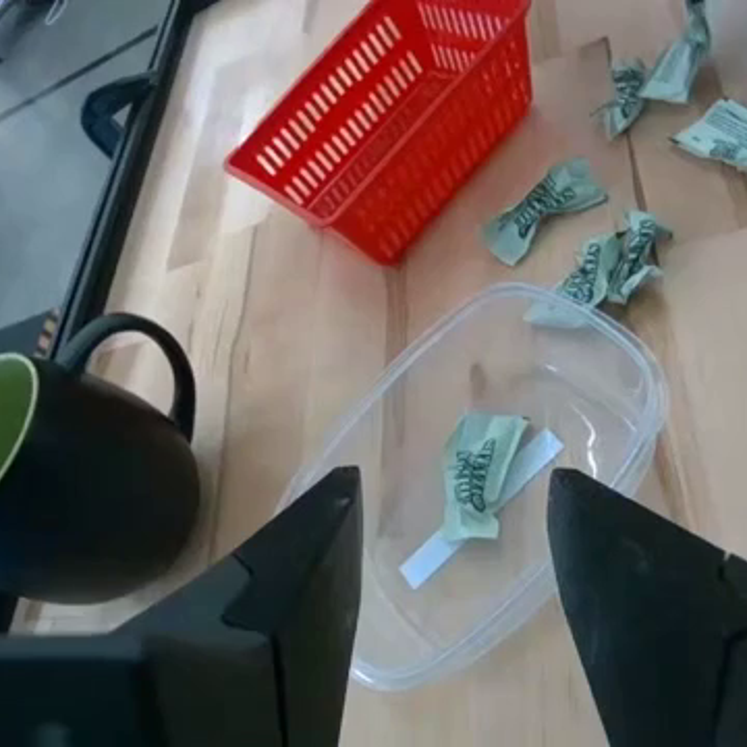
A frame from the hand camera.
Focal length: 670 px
1. Suppose the mug gets nudged to the right in the picture; would it end up more centred?
yes
2. After mirroring the image top-to-bottom, on which side of the gripper, right or left, would the mug sit?
left
